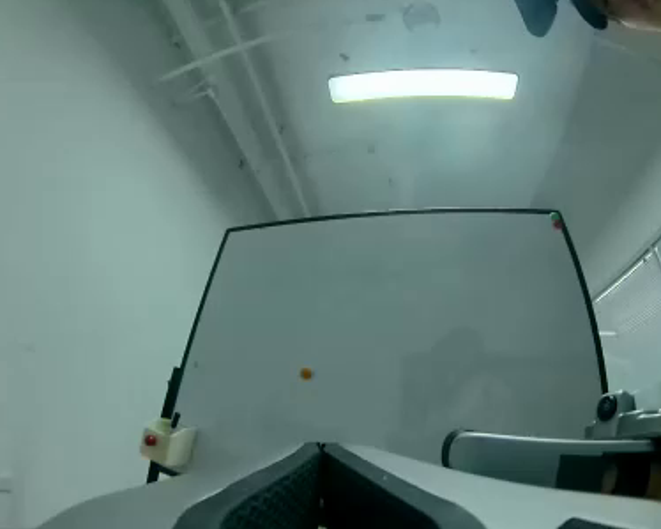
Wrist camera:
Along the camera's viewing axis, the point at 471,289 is 0.8 m out.
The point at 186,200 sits 2.2 m from the camera.
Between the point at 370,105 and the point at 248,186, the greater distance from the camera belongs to the point at 248,186.
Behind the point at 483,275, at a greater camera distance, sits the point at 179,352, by 1.2 m.
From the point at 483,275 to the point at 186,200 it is 2.3 m.
